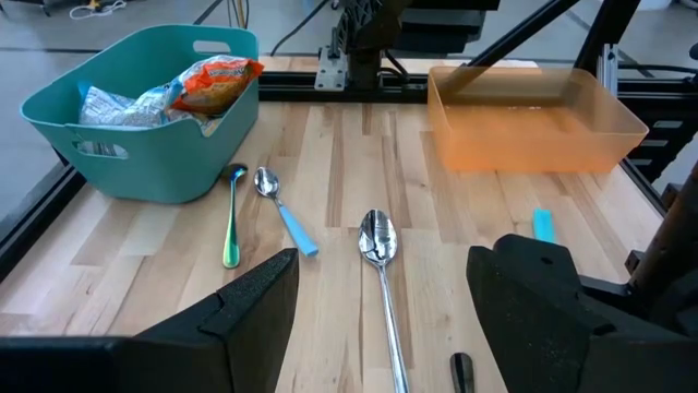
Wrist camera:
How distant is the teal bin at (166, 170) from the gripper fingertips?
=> 13.5 inches.
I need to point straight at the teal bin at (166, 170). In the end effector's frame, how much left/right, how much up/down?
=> Left: 8.3 inches and down: 1.8 inches.
